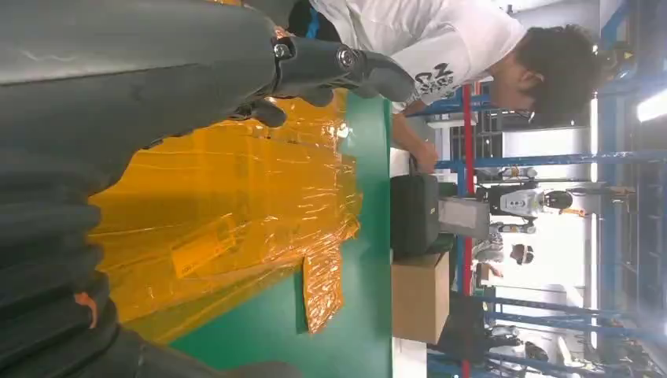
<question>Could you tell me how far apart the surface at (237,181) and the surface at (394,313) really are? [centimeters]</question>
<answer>Somewhere around 74.1 cm.</answer>
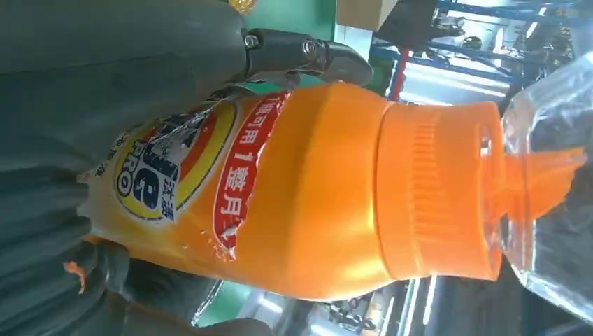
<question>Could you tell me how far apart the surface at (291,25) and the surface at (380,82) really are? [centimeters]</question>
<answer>Somewhere around 229.7 cm.</answer>
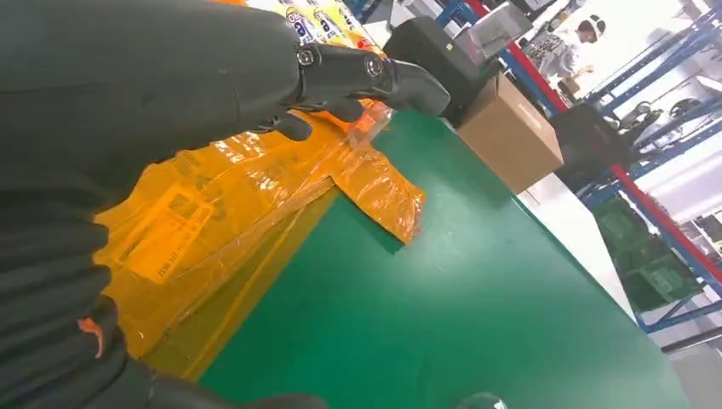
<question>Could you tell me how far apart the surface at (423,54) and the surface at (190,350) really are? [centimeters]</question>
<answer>Somewhere around 74.9 cm.</answer>
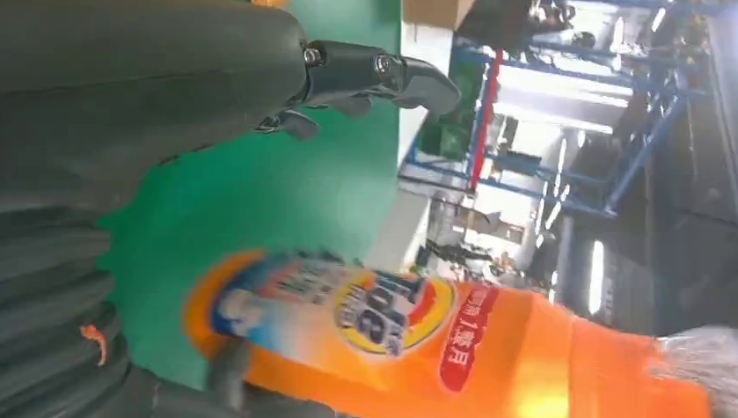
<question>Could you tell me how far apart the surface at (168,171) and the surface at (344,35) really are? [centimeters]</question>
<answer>Somewhere around 39.4 cm.</answer>
